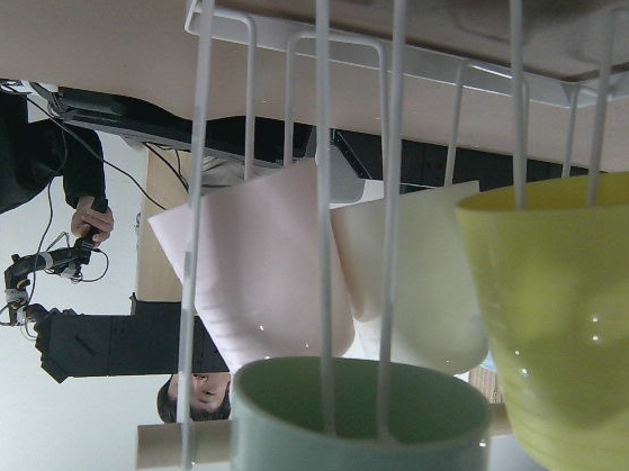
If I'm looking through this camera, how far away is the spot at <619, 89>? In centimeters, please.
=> 28.7 centimetres
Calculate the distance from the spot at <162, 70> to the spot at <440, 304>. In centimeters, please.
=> 25.4 centimetres
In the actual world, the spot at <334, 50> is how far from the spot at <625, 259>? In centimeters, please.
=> 17.3 centimetres
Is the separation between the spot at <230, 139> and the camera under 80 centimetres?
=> yes
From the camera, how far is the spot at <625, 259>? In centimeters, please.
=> 12.8 centimetres
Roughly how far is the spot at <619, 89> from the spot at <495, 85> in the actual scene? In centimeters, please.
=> 6.7 centimetres
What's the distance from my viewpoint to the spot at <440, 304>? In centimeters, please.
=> 22.1 centimetres
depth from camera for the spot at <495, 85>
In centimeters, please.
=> 29.0 centimetres
